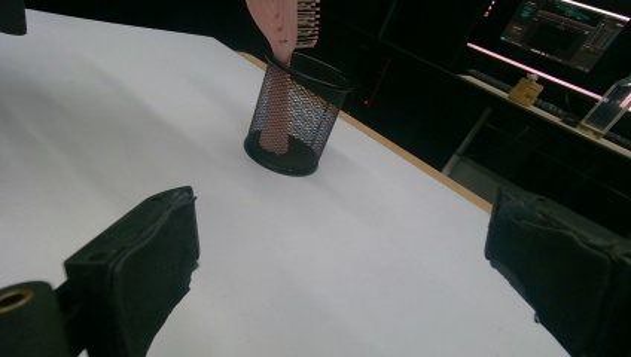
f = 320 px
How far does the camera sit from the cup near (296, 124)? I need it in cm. 29.6 centimeters
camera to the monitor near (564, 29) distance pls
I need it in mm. 1285 millimeters
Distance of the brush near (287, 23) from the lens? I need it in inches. 9.9 inches
